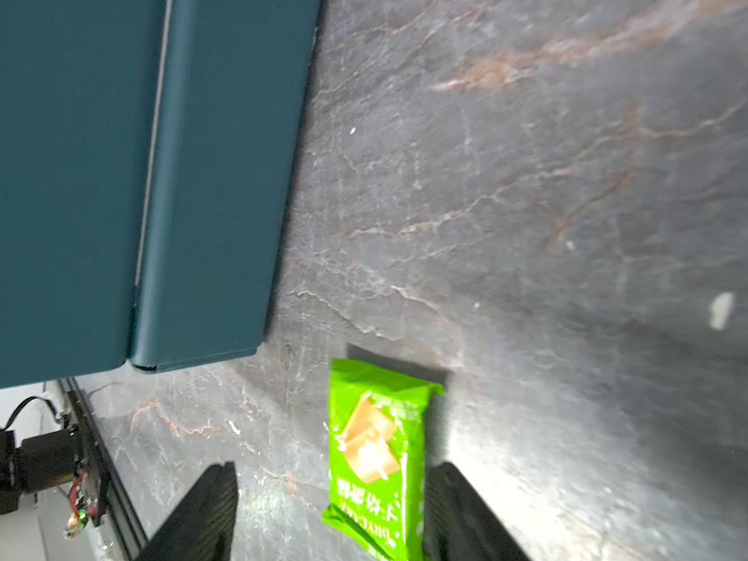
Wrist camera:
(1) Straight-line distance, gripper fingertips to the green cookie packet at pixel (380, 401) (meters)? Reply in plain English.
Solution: Straight-line range from the fingertips to the green cookie packet: 0.057 m.
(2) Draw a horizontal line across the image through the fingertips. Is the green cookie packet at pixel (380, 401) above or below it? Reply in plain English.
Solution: In the image, the green cookie packet at pixel (380, 401) is above the fingertips.
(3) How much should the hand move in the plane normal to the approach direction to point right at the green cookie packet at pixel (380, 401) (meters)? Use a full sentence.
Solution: Aligning the claw with the green cookie packet at pixel (380, 401) in the gripper frame takes 0.019 m right and 0.023 m down.
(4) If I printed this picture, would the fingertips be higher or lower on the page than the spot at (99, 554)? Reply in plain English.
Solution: The fingertips are higher in the picture.
